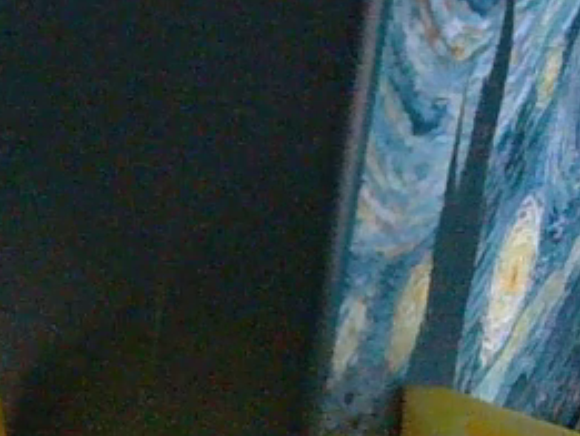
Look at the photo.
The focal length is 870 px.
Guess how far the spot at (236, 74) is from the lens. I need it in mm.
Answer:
63
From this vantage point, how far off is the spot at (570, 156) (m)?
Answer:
0.120
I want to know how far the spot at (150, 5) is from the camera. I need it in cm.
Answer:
6.5
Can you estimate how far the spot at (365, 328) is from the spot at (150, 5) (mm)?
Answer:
31
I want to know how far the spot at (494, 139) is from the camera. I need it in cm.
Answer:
8.9
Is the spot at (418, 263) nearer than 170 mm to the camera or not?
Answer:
Yes.
